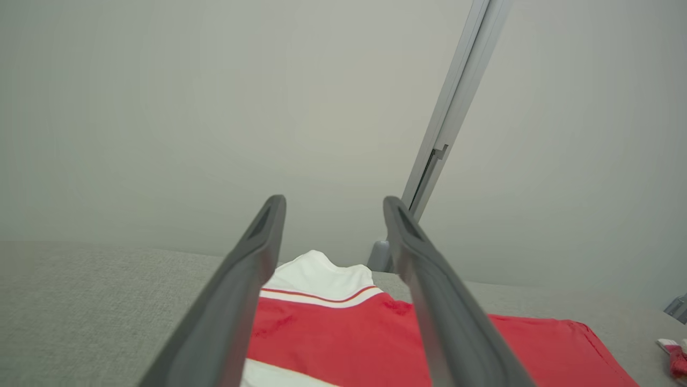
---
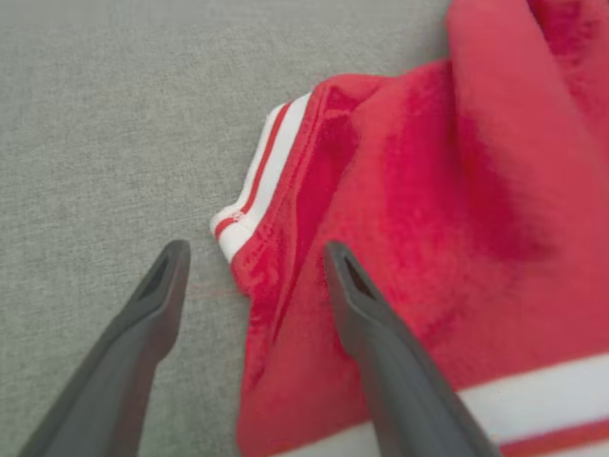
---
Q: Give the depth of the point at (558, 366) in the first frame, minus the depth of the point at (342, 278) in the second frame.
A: 0.177 m.
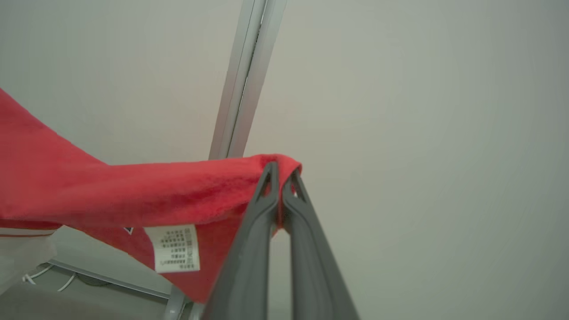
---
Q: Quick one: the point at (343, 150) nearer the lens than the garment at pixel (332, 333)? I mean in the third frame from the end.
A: No.
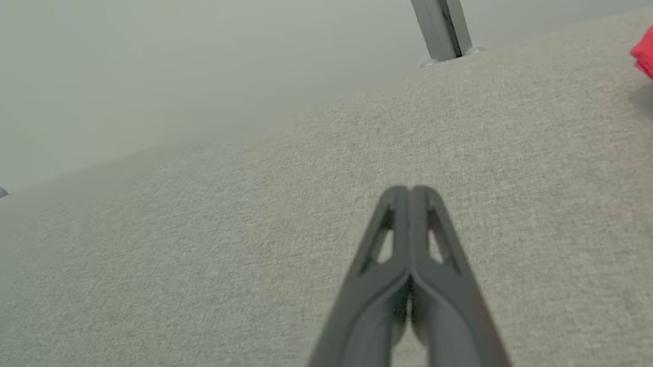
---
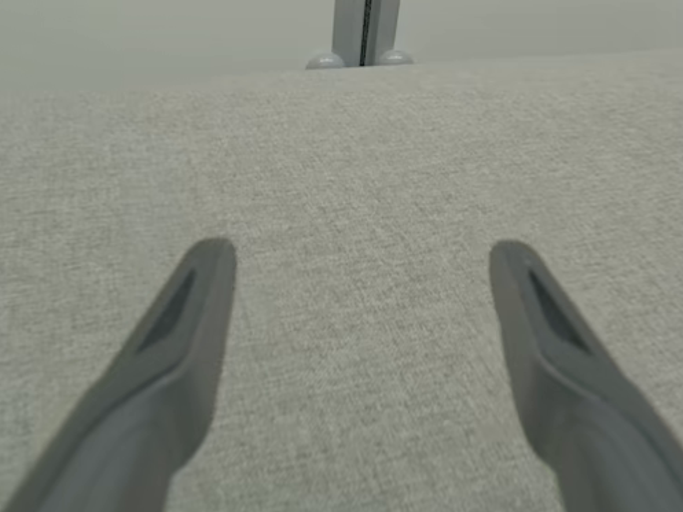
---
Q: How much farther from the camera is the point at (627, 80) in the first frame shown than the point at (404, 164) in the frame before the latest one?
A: 0.247 m.
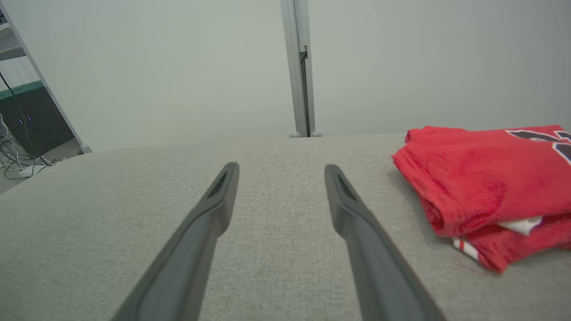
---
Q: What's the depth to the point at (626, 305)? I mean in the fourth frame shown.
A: Roughly 0.157 m.
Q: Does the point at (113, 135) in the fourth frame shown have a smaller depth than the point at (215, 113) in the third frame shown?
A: No.
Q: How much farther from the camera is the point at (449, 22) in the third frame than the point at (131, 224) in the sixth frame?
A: 0.133 m.
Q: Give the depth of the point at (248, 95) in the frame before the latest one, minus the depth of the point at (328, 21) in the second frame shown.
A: 0.097 m.
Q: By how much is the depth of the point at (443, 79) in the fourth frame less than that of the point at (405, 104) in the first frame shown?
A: 0.155 m.
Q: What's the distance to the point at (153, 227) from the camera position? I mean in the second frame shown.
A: Roughly 0.132 m.
